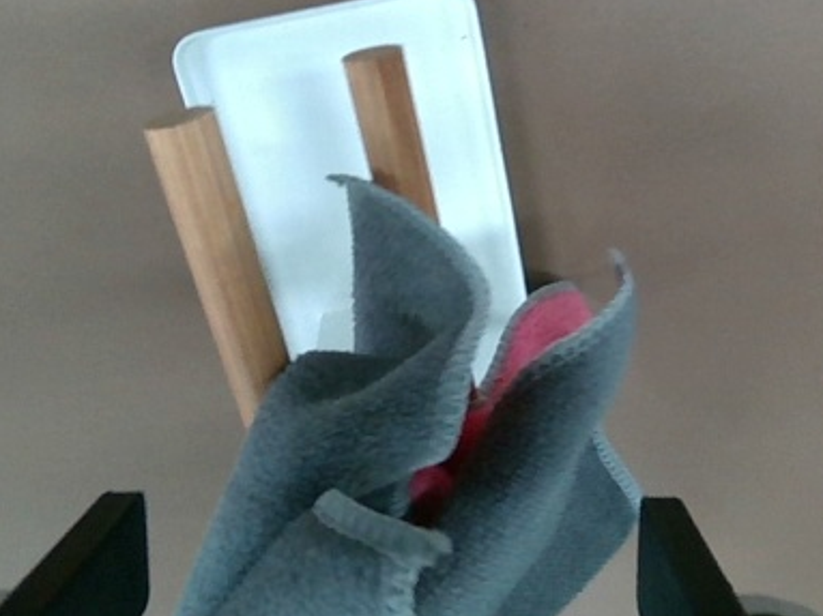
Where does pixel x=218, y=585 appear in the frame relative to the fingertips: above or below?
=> Pixel x=218, y=585 appears below the fingertips in the frame.
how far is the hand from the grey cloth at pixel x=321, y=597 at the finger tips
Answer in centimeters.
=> That's about 2.1 centimeters.
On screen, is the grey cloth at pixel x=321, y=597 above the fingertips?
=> No.
